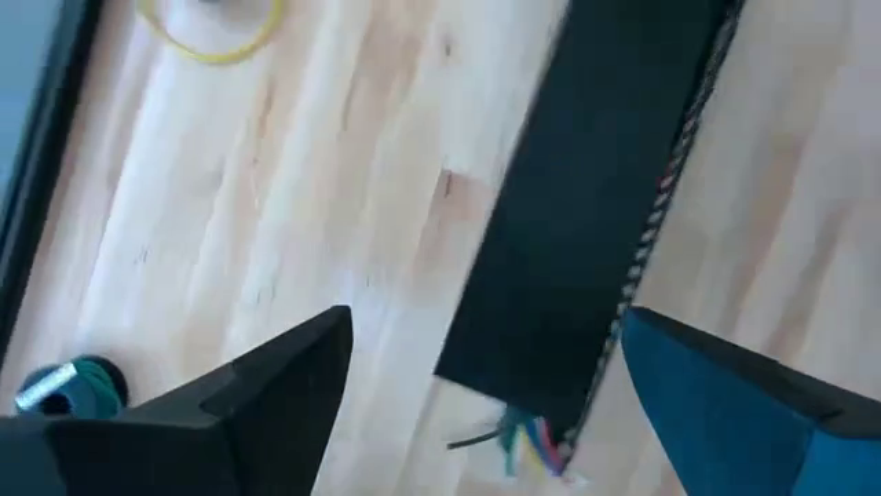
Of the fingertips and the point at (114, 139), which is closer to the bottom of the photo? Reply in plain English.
The fingertips are nearer the bottom of the photo than the point at (114, 139).
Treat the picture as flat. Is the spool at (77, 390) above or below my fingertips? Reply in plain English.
In the picture, the spool at (77, 390) is below the fingertips.
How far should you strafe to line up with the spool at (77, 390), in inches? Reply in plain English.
The sideways correction needed to align the end effector with the spool at (77, 390) is 12.4 in to the left.
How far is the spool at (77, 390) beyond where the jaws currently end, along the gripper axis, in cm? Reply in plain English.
The forward distance from the fingertips along the tool axis to the spool at (77, 390) is 20.8 cm.
